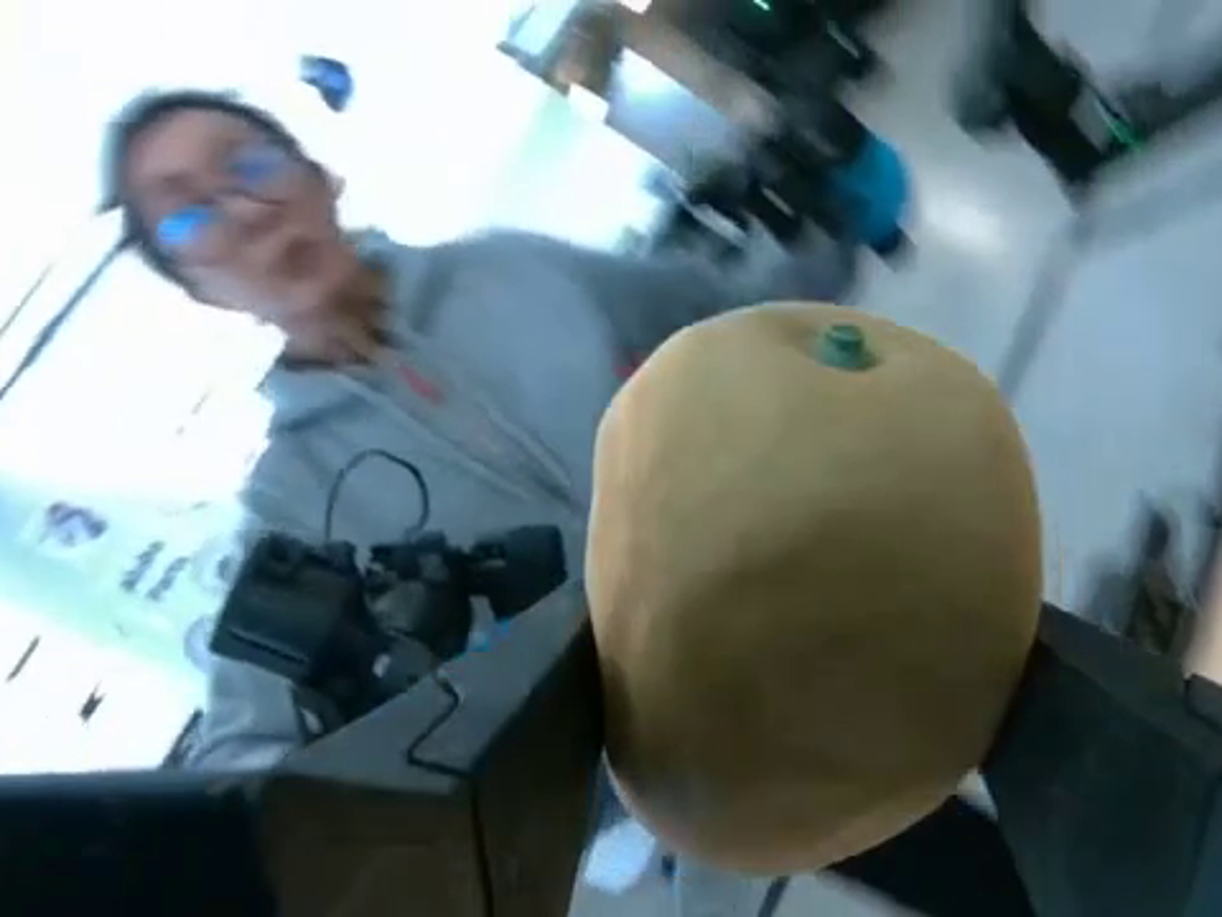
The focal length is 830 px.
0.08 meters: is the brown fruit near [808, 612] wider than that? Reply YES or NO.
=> NO.
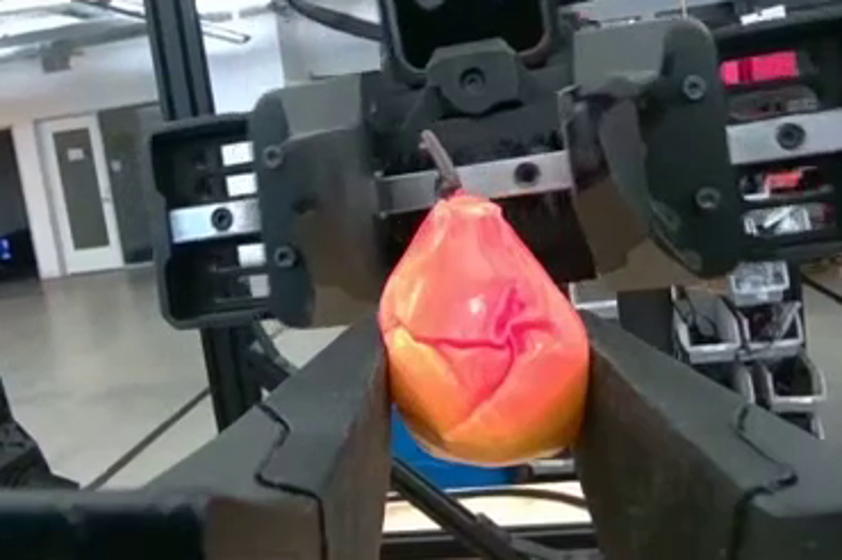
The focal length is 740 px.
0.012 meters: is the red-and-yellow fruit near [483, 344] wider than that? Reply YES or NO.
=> YES.
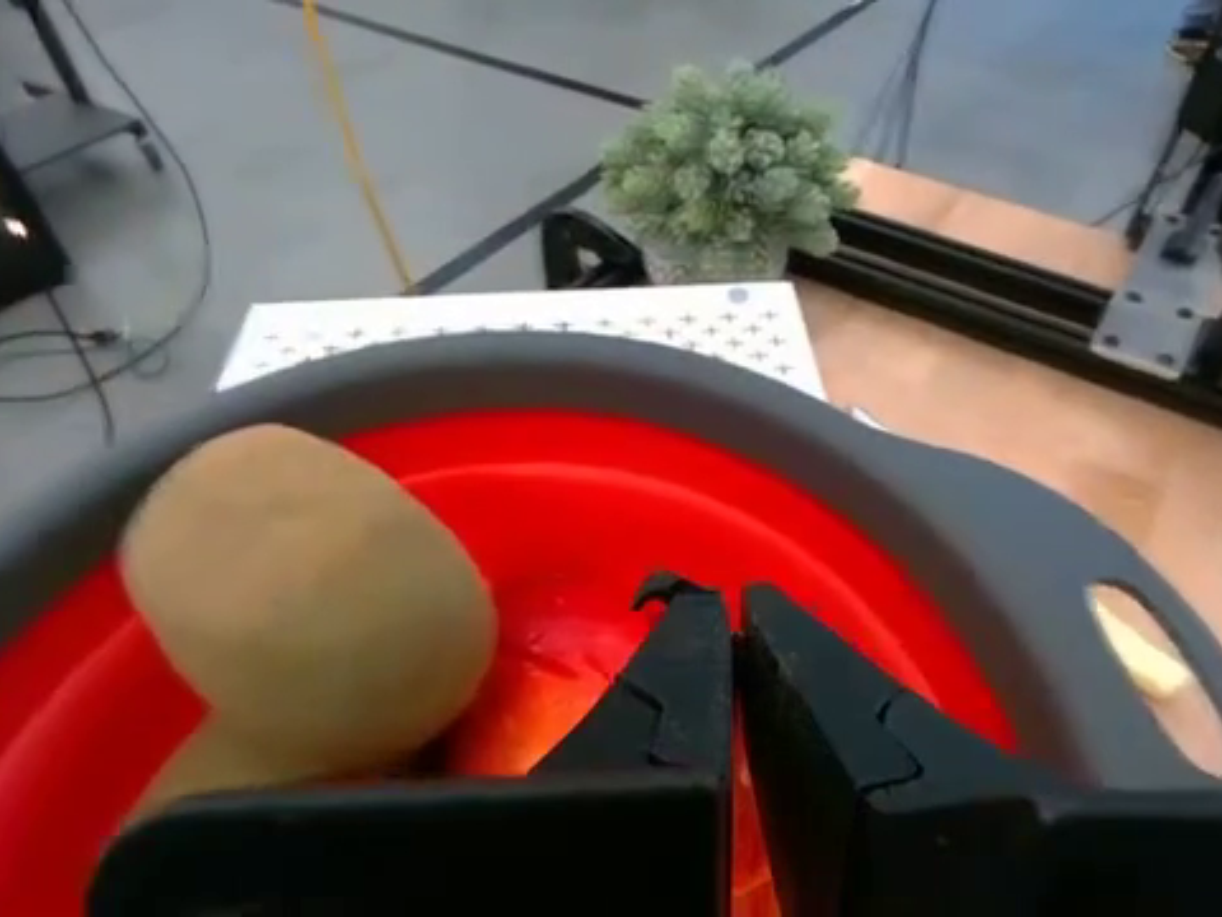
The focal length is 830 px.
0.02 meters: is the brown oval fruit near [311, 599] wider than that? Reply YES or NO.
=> YES.
